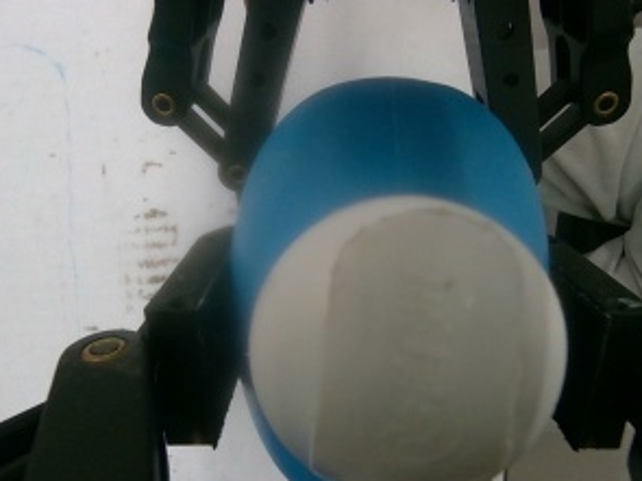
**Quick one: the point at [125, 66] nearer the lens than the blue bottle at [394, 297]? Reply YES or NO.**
NO

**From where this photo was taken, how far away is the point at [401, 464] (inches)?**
2.6

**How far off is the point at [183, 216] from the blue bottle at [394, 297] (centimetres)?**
28.1

